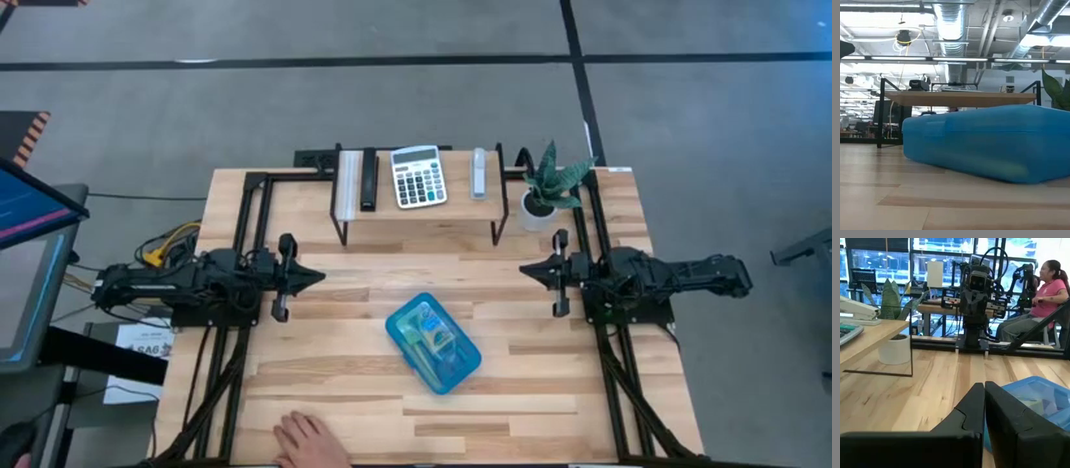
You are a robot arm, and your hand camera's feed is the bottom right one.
Please tell me whether the point at (1033, 257) or the point at (902, 419) is farther from the camera.

The point at (1033, 257) is deeper.

From this vantage point, how far off is the case seen at (1046, 400)?

37.7 centimetres or so.

quick check: the point at (1029, 349) or the point at (874, 324) closer to cam?

The closer one is the point at (874, 324).

How far does the point at (1029, 349) sit from the case seen at (1046, 400)?

My estimate is 42.4 centimetres.

